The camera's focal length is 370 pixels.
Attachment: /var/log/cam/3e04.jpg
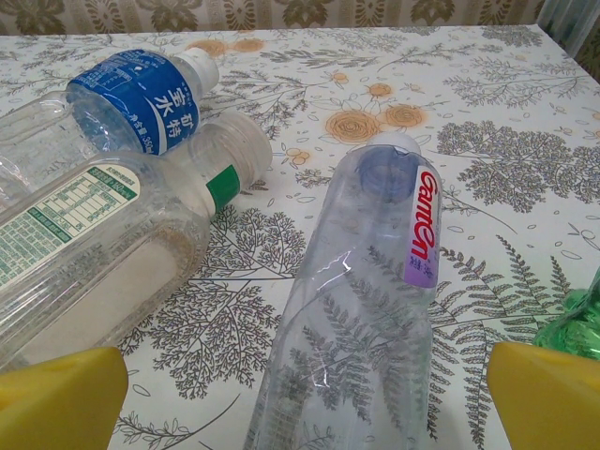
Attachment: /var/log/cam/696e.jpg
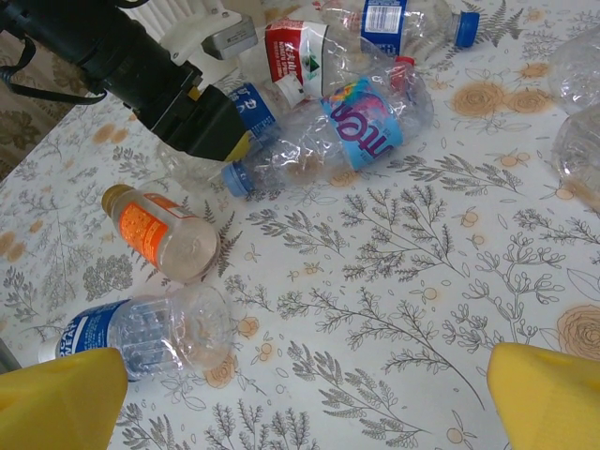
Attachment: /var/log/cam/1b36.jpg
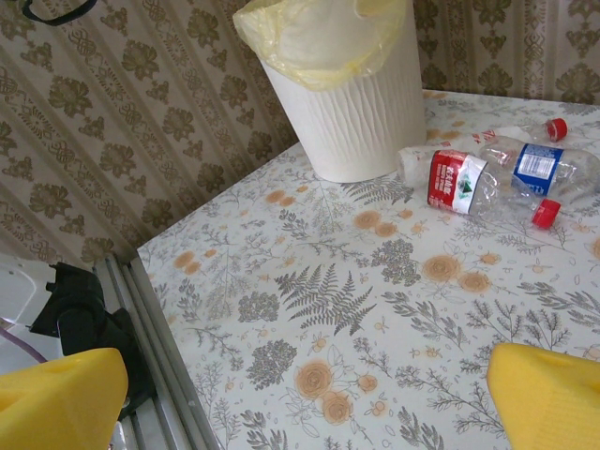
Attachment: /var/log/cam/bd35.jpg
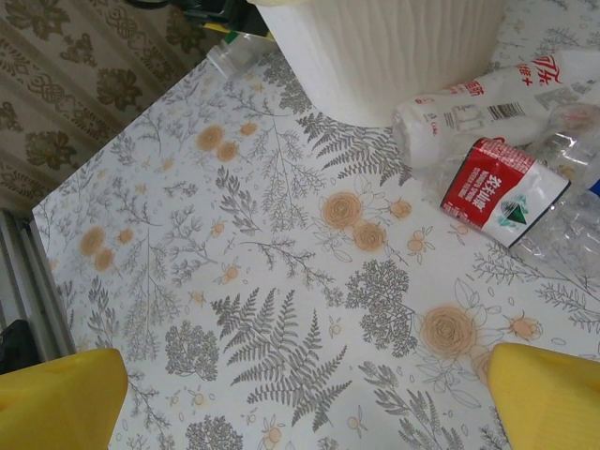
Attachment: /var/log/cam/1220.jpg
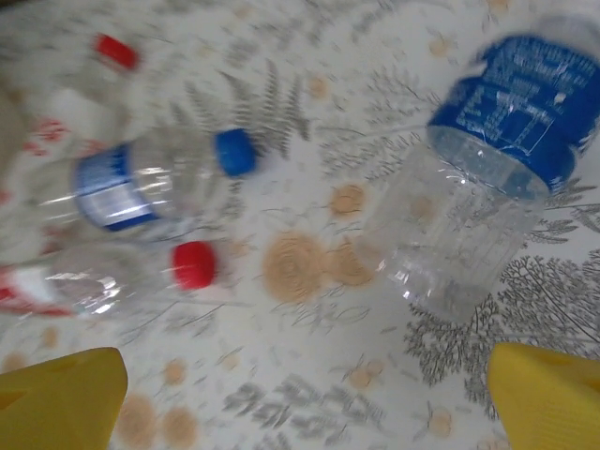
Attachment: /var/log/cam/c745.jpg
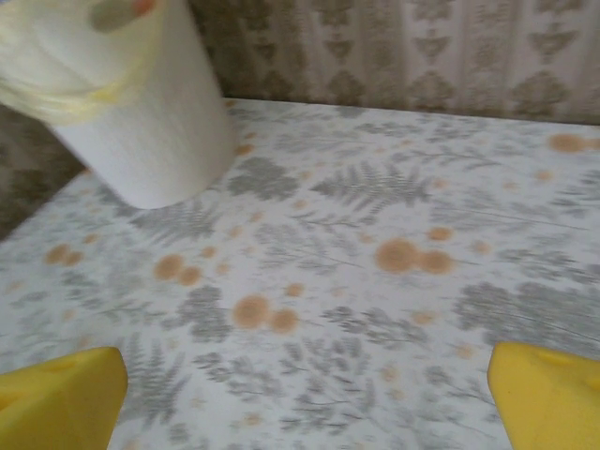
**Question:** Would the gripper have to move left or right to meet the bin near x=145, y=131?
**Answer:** left

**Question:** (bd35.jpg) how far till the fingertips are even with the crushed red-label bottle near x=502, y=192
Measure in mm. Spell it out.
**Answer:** one hundred seventy-seven millimetres

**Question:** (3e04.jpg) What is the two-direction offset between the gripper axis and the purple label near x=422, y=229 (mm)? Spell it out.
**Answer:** right by forty-seven millimetres / up by eight millimetres

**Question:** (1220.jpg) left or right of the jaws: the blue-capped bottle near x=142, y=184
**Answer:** left

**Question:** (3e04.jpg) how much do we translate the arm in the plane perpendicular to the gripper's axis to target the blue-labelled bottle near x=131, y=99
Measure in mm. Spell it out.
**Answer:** left by ninety-two millimetres / up by fifty millimetres

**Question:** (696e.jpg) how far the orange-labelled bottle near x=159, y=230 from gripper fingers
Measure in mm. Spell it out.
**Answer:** two hundred forty-two millimetres

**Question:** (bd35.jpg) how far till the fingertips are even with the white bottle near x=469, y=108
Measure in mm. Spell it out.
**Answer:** two hundred sixty-five millimetres

